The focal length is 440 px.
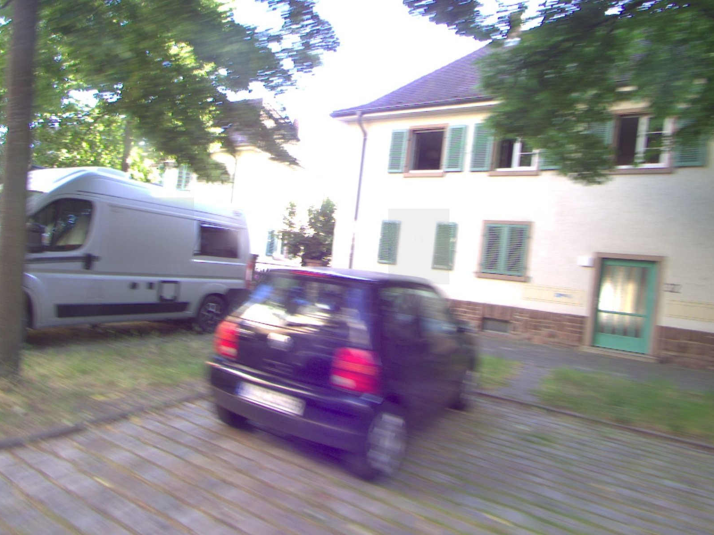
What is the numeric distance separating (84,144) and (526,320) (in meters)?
14.5

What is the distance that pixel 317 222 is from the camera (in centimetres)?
1619

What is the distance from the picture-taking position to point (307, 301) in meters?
3.54

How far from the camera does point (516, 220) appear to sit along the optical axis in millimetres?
12368

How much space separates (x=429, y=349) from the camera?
372 centimetres

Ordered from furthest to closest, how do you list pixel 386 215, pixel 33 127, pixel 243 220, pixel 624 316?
pixel 386 215 > pixel 624 316 > pixel 243 220 > pixel 33 127

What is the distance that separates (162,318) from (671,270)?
11172 millimetres

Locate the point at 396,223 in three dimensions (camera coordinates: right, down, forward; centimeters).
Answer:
(121, -134, 1399)

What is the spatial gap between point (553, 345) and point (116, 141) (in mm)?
14615

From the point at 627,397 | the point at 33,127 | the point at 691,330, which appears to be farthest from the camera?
the point at 691,330

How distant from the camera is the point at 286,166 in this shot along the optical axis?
232 inches

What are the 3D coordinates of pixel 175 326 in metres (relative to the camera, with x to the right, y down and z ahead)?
(-3.64, 1.14, 8.61)

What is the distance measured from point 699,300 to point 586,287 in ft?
7.37

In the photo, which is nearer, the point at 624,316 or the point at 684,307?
the point at 684,307

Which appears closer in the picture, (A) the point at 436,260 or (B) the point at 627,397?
(B) the point at 627,397

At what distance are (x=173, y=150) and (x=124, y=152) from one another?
9.69 m

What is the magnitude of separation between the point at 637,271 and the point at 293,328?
10777mm

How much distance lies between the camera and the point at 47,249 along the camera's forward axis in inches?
210

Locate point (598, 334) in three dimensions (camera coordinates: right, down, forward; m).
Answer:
(6.07, 1.63, 11.41)

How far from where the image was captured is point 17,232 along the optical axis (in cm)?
354

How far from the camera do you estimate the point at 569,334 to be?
1154 centimetres

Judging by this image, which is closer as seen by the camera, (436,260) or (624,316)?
(624,316)

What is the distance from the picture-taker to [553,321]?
38.6 feet
